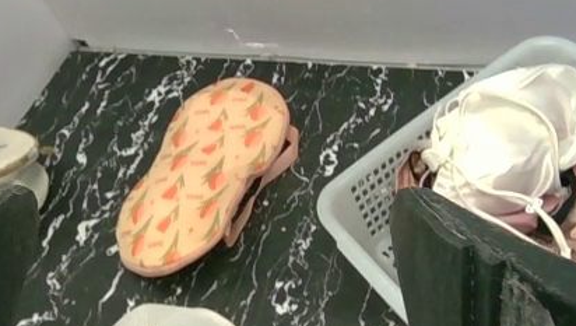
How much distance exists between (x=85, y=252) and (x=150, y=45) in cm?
40.9

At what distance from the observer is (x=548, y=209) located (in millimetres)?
568

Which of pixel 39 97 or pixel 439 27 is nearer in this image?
pixel 439 27

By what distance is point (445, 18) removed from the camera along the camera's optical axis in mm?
814

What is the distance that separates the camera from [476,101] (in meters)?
0.641

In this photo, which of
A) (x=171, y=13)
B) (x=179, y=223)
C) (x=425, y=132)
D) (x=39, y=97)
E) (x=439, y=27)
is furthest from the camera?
(x=39, y=97)

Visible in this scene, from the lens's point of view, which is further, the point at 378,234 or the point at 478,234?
the point at 378,234

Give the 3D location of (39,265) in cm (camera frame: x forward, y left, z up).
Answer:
(80.9, 33.8, -13.8)

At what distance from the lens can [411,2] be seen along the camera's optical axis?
0.813 metres

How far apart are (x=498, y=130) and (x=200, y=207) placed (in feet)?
1.133

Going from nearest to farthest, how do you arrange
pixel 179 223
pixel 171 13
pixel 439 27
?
1. pixel 179 223
2. pixel 439 27
3. pixel 171 13

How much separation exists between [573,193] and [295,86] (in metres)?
0.418

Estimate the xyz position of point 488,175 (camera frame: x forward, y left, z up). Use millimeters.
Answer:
(593, -190, -11)

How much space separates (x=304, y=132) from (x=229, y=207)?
17.9 cm

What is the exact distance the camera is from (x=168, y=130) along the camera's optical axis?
2.796 ft

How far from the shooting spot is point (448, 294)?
0.375 ft

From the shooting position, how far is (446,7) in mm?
800

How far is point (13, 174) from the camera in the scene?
2.720 ft

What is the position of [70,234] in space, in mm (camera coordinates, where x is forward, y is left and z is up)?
(830, 303, -99)

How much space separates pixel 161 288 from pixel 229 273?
0.088 metres

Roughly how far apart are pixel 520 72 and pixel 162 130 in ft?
1.667

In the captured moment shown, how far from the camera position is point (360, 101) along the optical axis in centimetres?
85.0

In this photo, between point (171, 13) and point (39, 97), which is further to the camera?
point (39, 97)
